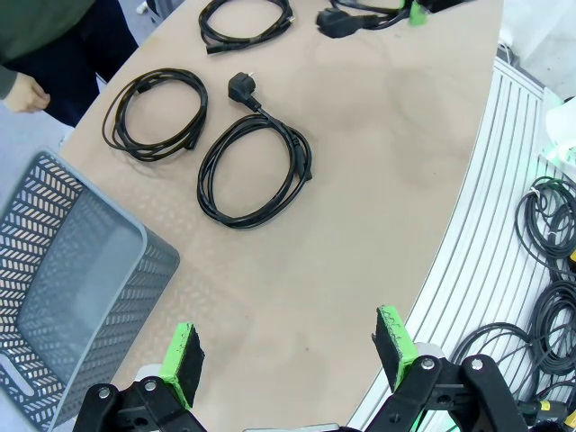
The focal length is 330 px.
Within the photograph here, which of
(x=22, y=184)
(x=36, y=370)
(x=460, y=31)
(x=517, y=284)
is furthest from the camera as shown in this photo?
(x=517, y=284)

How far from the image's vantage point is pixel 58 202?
15.49 inches

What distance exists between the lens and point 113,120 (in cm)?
46.2

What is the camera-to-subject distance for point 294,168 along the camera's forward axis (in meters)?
0.43

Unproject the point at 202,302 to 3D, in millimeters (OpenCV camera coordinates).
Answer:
(-111, 107, 401)

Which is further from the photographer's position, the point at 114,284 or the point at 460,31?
the point at 460,31

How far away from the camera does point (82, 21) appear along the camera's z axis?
0.56 metres

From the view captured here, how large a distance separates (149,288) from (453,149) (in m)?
0.46

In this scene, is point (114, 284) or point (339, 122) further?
point (339, 122)

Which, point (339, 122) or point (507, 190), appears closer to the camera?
point (339, 122)

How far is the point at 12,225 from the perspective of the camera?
0.32m

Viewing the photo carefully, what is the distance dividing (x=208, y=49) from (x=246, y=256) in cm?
33.6

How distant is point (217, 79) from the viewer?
0.47m

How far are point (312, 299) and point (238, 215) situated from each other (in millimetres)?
145

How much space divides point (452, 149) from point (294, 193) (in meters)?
0.26

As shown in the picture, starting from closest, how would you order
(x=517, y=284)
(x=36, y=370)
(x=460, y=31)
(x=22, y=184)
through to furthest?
(x=22, y=184) → (x=36, y=370) → (x=460, y=31) → (x=517, y=284)

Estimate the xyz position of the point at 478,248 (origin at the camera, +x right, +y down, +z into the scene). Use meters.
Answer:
(0.371, 0.057, 0.558)

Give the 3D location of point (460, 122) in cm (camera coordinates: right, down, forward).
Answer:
(27.7, -15.5, 45.6)

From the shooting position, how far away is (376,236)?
16.46 inches

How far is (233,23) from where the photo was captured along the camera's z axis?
503 millimetres

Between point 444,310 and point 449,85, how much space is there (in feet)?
1.30

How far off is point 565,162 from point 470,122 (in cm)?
39.6

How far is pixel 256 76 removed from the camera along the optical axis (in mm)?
474
